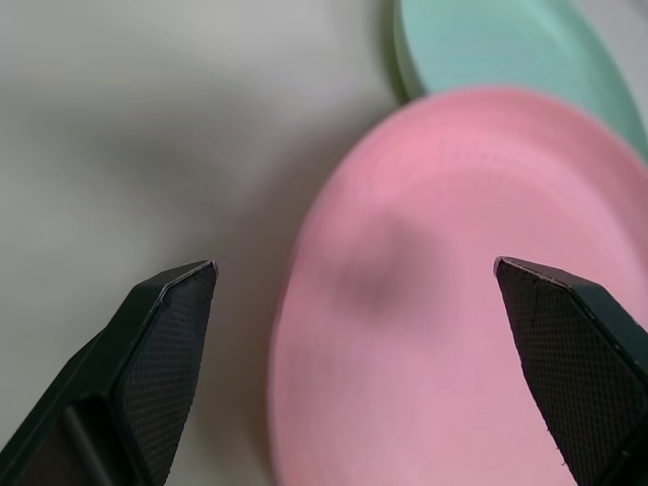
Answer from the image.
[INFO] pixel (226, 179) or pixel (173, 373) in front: pixel (173, 373)
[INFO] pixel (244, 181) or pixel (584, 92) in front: pixel (244, 181)
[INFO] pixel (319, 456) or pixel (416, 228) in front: pixel (319, 456)
